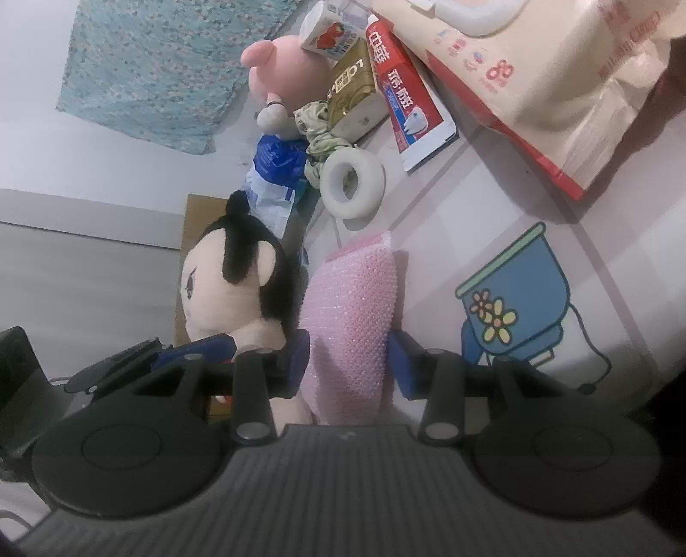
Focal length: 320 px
what depth is the spot at 174,79 at
I need it in centimeters. Answer in JSON. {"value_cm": 137.3}
Which is closest to the camera between the spot at 484,273 and the spot at 94,143? Answer in JSON. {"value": "spot at 484,273"}
From where the camera stands, is the spot at 188,224 or the spot at 156,104 closer? Answer in JSON. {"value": "spot at 188,224"}
How far apart are the spot at 156,104 and the spot at 305,164 in real space, point to point? I need it in centimeters. Answer in JSON. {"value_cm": 178.7}
Let me know the depth of the spot at 541,238. I need it in centimeters. Answer in JSON. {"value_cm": 10.9}
Does the gap between the lens and the spot at 305,164 exceed 10 cm? Answer in JSON. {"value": true}
How far does the spot at 94,143 sit from the spot at 541,238? I need it in centimeters. Answer in JSON. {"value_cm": 214.9}
How far is the spot at 174,79 located from the spot at 484,273? I need it in centimeters. Answer in JSON. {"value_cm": 190.5}
